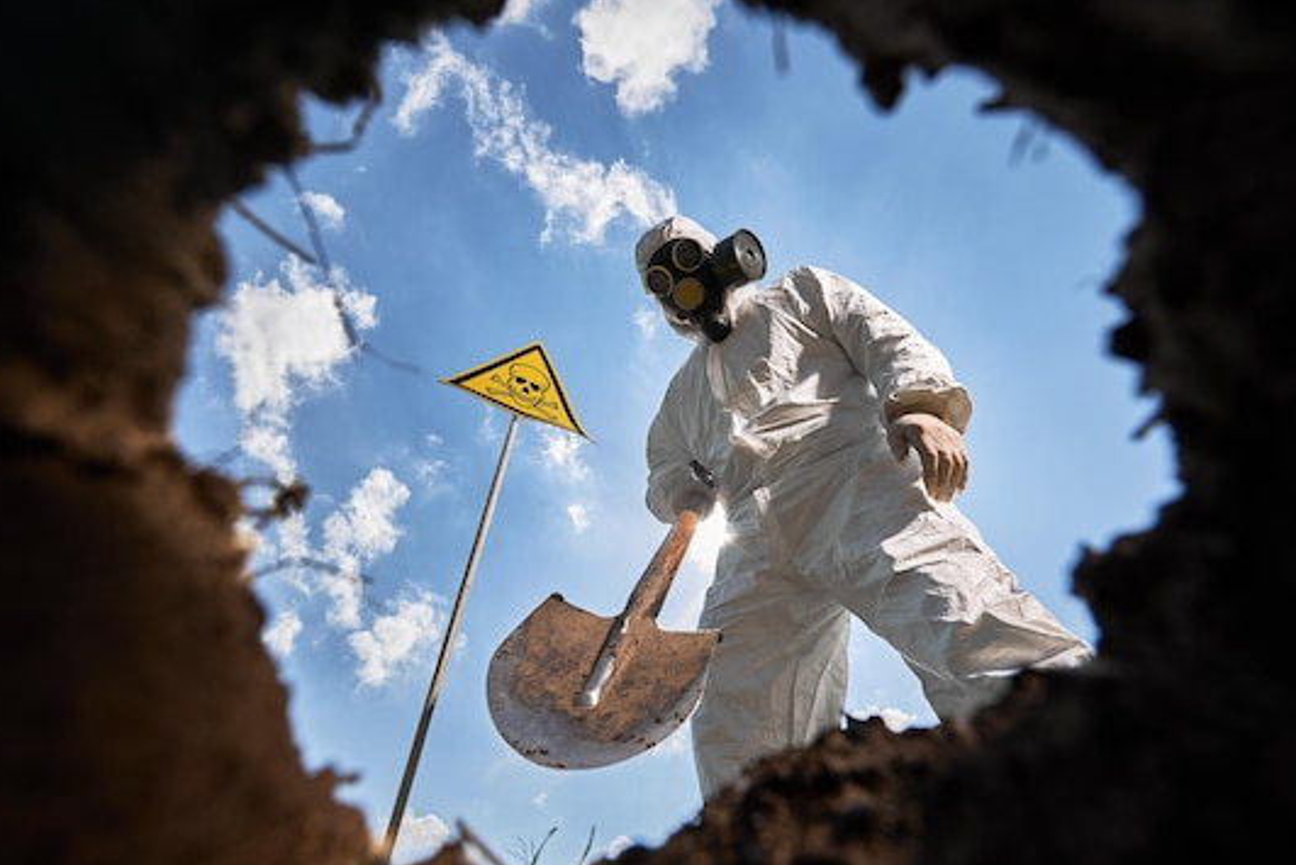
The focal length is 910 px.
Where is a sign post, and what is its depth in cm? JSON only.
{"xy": [520, 400], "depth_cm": 231.2}
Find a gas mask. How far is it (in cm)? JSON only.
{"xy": [705, 278], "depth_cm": 200.2}
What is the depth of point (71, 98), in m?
0.51
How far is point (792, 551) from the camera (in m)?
1.62
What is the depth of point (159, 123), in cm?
52.9
